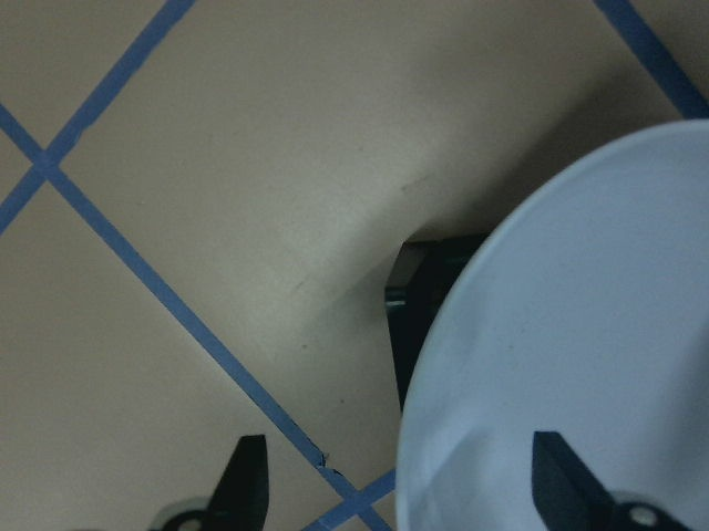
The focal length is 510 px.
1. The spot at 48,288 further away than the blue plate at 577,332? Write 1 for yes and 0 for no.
1
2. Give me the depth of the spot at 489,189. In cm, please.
Estimated at 22.4 centimeters.
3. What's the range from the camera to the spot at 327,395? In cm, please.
Estimated at 26.0 centimeters.
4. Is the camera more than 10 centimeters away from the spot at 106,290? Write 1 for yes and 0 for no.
1
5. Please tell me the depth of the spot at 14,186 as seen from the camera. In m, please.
It's 0.260 meters away.
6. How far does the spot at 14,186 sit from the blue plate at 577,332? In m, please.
Around 0.272 meters.
